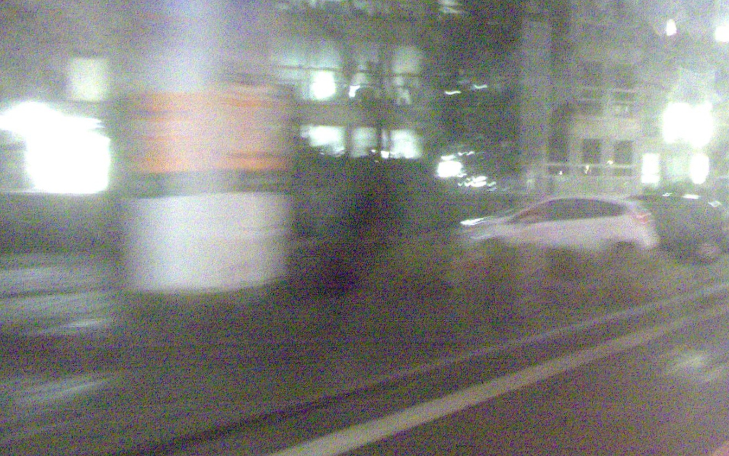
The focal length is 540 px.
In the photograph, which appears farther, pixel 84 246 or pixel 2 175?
pixel 2 175

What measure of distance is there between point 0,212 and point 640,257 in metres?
13.9

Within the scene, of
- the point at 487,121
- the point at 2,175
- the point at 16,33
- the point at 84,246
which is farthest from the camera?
the point at 2,175

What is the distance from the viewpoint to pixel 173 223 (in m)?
5.95

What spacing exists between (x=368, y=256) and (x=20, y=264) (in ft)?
19.6

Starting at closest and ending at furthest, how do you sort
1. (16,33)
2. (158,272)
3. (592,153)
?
(158,272), (16,33), (592,153)

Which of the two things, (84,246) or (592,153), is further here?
(592,153)

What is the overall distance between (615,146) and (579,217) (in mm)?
18205

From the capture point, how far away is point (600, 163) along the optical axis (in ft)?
83.7

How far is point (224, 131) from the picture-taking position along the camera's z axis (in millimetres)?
5915

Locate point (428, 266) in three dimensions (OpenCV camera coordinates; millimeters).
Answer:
(938, 533, 7749)

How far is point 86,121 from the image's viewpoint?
41.2ft

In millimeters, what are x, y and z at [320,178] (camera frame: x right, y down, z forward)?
(-985, -1100, 12501)

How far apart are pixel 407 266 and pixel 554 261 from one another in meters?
2.24

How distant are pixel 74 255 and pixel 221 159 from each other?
6.12 m

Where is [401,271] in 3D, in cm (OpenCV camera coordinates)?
(54, 60, 778)

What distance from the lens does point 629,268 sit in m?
7.74

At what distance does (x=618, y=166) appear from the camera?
2753cm

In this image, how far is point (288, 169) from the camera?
40.2 feet

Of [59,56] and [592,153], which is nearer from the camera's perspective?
[59,56]

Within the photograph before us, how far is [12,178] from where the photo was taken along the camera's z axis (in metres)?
22.5

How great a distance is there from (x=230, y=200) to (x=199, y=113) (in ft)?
3.10

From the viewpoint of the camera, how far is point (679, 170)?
37340 mm
